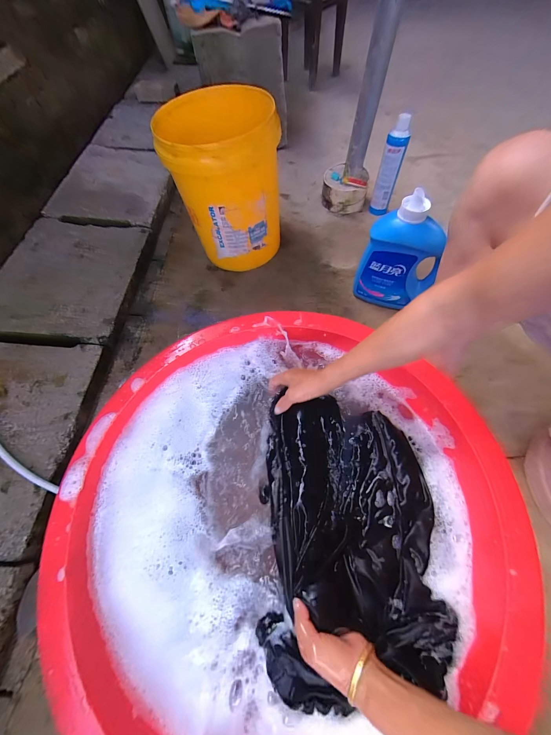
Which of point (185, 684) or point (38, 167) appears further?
point (38, 167)

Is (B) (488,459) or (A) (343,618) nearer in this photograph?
(A) (343,618)

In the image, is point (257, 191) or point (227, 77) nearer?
point (257, 191)

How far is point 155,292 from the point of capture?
91.4 centimetres

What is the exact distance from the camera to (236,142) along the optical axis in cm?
57.2

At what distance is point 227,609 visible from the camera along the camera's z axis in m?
0.40

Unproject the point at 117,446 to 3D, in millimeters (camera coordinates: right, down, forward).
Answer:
(-300, 150, 512)

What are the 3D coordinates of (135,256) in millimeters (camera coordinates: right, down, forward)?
(-485, -384, 931)

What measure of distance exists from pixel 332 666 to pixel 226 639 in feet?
0.51

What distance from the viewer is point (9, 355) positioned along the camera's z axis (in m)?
0.72

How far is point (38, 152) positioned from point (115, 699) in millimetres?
1645

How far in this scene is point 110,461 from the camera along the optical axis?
0.50 meters

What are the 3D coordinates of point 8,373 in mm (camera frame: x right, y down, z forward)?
(-687, 17, 692)

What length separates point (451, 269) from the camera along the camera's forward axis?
0.43m

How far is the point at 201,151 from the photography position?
599 millimetres

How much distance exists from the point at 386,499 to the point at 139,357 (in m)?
0.72

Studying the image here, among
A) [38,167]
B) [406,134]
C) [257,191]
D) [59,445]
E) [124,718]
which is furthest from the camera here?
[38,167]

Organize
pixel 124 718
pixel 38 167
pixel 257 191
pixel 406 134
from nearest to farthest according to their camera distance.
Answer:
pixel 124 718 → pixel 257 191 → pixel 406 134 → pixel 38 167

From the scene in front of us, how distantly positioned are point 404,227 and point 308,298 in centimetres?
31.7

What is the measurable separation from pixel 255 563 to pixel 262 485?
119 mm

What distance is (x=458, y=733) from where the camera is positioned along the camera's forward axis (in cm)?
23.6

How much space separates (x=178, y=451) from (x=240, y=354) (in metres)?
0.23

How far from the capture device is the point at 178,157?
61.9cm
